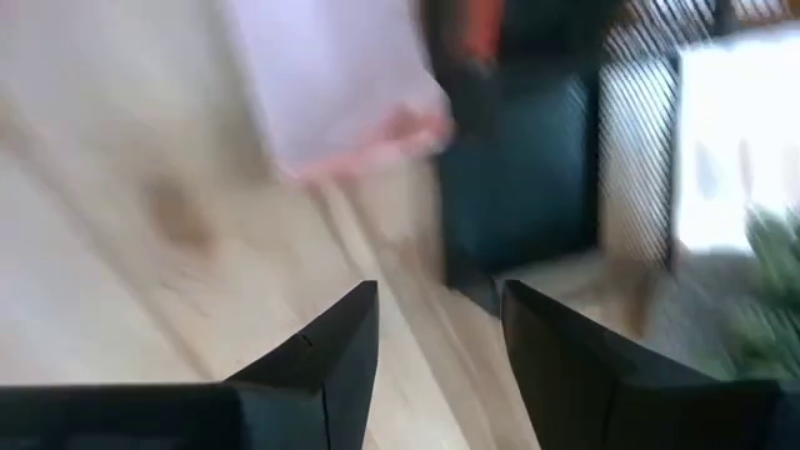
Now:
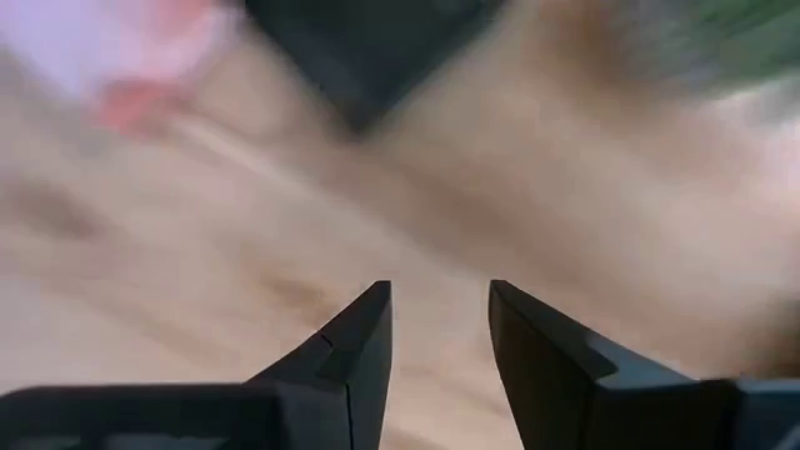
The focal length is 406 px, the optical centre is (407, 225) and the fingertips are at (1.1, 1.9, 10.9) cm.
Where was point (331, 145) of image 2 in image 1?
[429, 279]
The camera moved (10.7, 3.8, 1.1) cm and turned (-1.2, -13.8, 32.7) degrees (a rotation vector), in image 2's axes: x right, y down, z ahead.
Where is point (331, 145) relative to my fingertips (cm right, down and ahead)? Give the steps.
Same point in image 1: (429, 279)
Lens distortion: small
With the camera's turn undone = (429, 279) rotated by (1.2, 13.8, -32.7) degrees = (550, 224)
Parallax in x = 550 - 331 = 219 px
Pixels from centre = 550 - 407 = 143 px
Depth = (focal length * move right - pixels from centre * move ahead) / parallax = (406 * 10.7 - 143 * 1.1) / 219 = (4344.2 - 157.3) / 219 = 4186.9 / 219 = 19.1 cm
Right of the camera = (x - centre x) * depth / focal length = (331 - 407) * 19.1 / 406 = -3.6 cm
Down from the camera = (y - centre y) * depth / focal length = (145 - 225) * 19.1 / 406 = -3.8 cm
From the fingertips = (right, down, depth) - fingertips = (-3.6, -3.8, 19.1) - (1.1, 1.9, 10.9) = (-4.7, -5.7, 8.2) cm
Is that point where the fingertips would close? no
